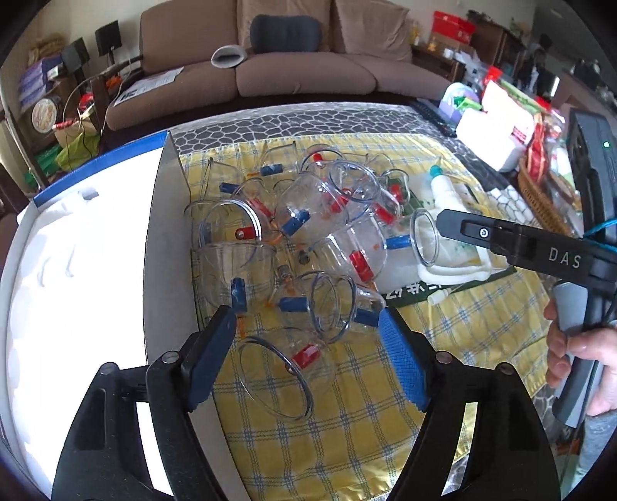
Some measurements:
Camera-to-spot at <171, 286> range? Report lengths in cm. approximately 16.1 cm
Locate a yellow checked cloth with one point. <347, 424>
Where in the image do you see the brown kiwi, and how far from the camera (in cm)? can't see any brown kiwi
